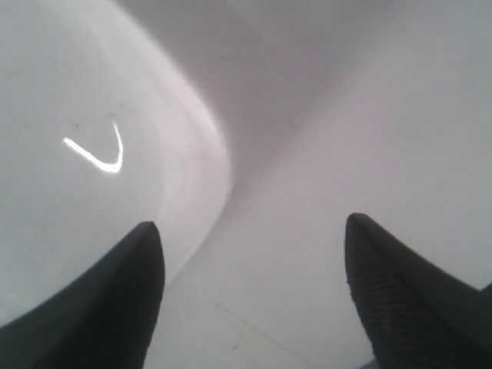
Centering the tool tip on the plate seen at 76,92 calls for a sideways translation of 73 millimeters to the left.
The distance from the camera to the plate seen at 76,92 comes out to 168 millimeters.
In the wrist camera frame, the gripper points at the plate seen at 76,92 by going up.
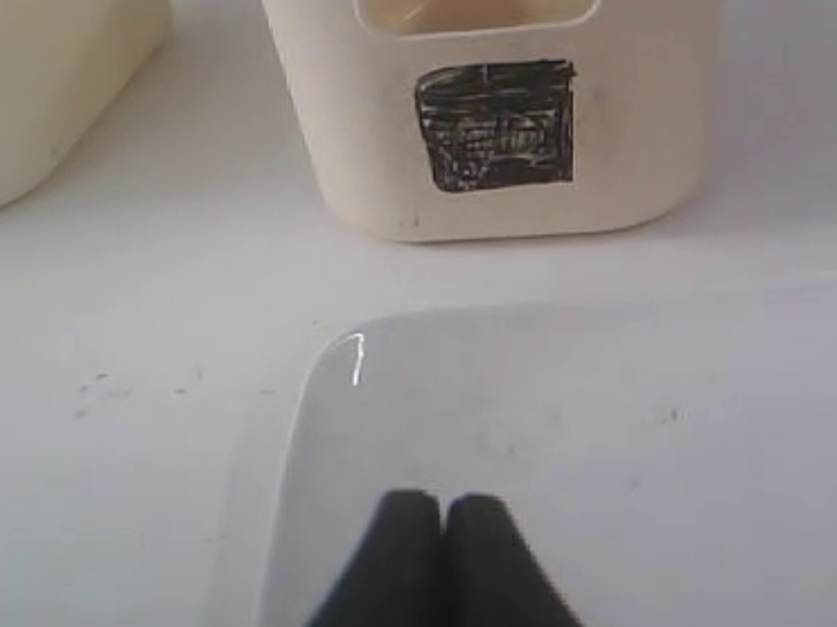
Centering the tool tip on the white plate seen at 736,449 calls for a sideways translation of 95 millimeters to the right.
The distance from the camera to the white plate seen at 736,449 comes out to 343 millimeters.
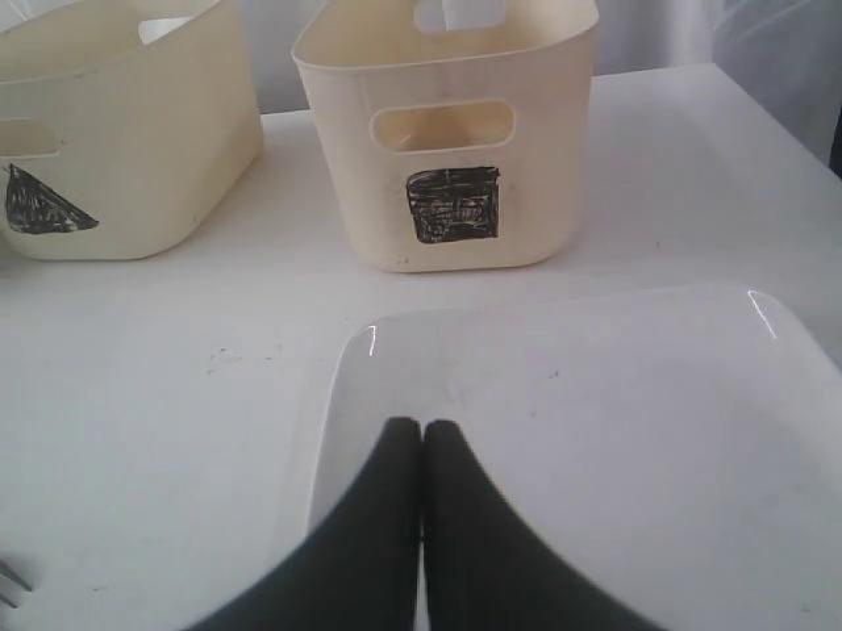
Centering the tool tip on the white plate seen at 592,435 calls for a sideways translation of 88 millimeters to the right.
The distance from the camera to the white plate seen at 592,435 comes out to 322 millimeters.
